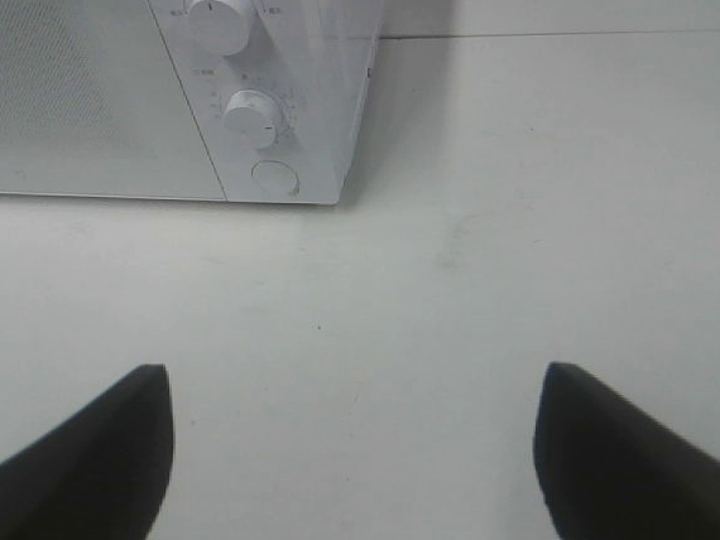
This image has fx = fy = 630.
Query: which one closer to camera, the spot at (450, 442) or the spot at (233, 287)?
Result: The spot at (450, 442)
Query: What is the distance between the camera and the spot at (714, 345)?
Result: 39.9 centimetres
Query: How far is the spot at (446, 123) from where the picture was taken?
Result: 55.3 centimetres
Query: Would the spot at (73, 82) be more than 18 centimetres from the camera in this shot?
Result: Yes
Query: Depth to the spot at (284, 133), please.
Result: 42.8 centimetres
Query: The spot at (628, 274) — depth?
Result: 43.7 centimetres
